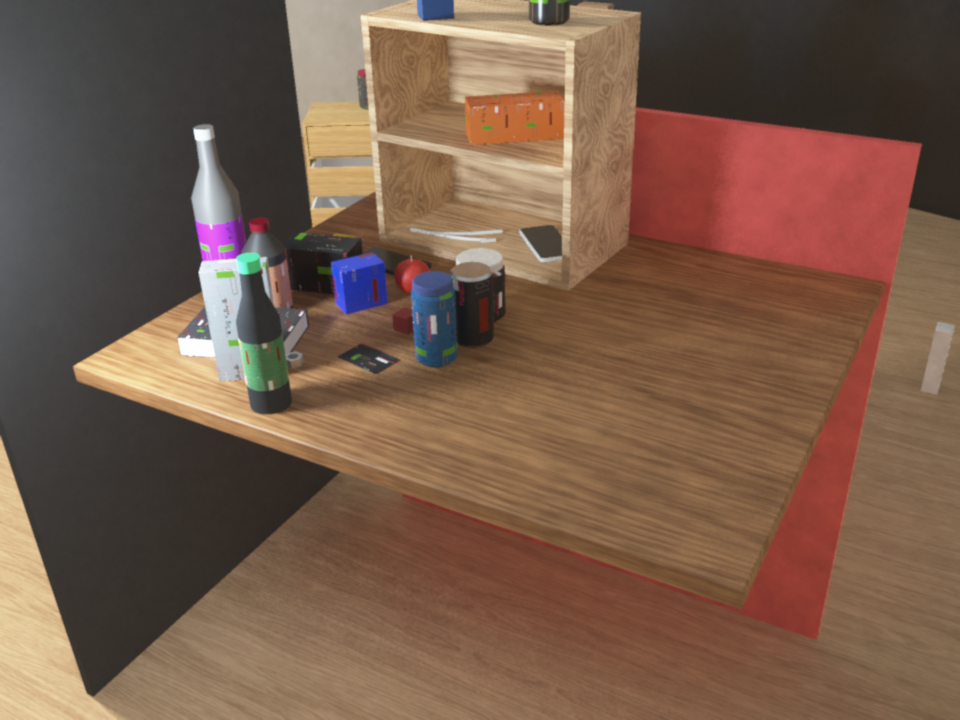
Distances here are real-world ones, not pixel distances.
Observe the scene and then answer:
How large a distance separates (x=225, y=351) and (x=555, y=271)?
0.604 m

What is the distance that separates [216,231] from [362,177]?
1.882 metres

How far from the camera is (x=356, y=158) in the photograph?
12.085ft

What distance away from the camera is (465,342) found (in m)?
1.540

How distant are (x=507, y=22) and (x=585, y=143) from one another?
23.8 centimetres

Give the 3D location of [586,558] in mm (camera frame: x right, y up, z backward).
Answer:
(258, -480, -2379)

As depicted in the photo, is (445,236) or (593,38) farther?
(445,236)

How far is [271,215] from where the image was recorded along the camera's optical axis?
7.237 ft

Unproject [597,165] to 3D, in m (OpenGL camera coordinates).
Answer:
(0.200, 0.331, -1.675)

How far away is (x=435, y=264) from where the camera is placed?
1.816 metres

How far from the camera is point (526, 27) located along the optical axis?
1.586m

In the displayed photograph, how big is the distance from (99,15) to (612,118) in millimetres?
897

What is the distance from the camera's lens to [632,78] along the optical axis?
1.699 metres

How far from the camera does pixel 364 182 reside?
3.466m

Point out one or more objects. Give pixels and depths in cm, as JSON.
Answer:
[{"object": "phone", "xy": [543, 242], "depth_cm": 183.3}, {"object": "jar", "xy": [434, 319], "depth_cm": 145.0}]

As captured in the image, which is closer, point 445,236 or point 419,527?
point 445,236

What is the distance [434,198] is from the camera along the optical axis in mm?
2005

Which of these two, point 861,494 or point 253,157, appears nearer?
point 253,157
